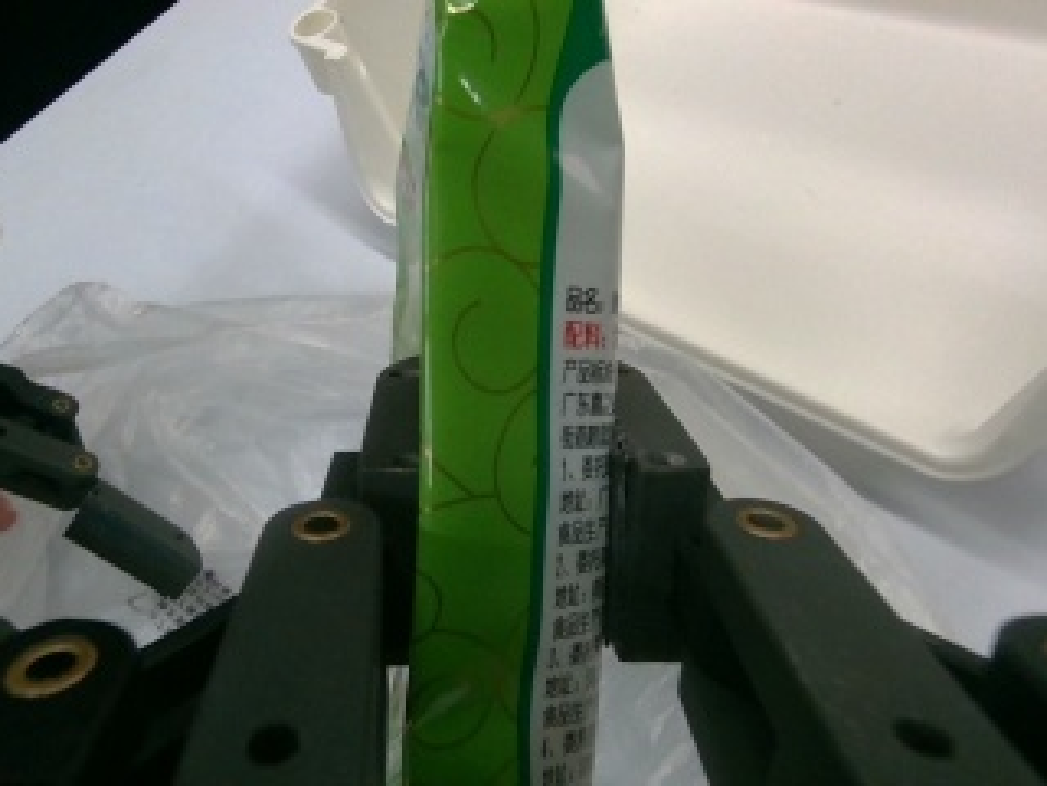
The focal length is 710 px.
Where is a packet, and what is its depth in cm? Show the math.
Position in the image: (492, 358)
Opposite edges: (419, 390), (612, 396)
Size in the image = √((612 - 419)² + (396 - 390)²) = 193 px
True size ≈ 2.0 cm
Depth = focal length × true size / size in the image = 710 × 2.0 / 193 = 7.4 cm
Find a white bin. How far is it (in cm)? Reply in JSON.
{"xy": [917, 211], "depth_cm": 24.9}
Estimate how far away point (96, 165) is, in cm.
39.8
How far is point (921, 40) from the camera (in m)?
0.288
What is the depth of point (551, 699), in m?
0.078
